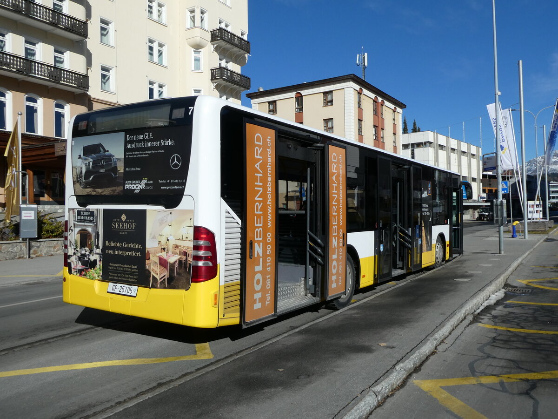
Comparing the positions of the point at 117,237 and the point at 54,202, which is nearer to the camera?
the point at 117,237

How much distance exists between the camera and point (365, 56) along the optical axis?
5844 cm

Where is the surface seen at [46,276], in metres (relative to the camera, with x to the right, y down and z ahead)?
(-6.96, 2.00, 14.16)

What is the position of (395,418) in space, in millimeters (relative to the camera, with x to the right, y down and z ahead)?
(998, 1798, 4074)

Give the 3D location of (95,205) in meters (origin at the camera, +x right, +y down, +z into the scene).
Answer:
(-2.50, -0.06, 6.45)

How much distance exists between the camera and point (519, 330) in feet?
23.4

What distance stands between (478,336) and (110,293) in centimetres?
517

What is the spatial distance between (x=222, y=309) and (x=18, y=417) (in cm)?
233

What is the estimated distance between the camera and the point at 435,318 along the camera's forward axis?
7.49 meters

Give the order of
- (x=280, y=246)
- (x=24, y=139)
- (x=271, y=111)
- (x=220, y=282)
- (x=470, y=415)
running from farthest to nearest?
(x=271, y=111)
(x=24, y=139)
(x=280, y=246)
(x=220, y=282)
(x=470, y=415)

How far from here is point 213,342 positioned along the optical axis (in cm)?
647

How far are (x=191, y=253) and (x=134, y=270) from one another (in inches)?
38.3

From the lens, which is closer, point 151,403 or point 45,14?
point 151,403

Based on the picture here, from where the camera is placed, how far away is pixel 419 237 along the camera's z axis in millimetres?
12531

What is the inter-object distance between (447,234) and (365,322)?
9293 millimetres

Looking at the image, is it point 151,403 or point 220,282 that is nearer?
point 151,403

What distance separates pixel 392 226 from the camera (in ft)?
35.8

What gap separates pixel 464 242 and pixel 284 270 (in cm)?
1964

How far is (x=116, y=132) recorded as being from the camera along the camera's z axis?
6.32 m

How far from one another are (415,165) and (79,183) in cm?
850

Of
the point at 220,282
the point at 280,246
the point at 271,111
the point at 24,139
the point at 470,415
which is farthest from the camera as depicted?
the point at 271,111

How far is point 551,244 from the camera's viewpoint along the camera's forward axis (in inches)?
975

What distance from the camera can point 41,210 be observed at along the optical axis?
23672 mm
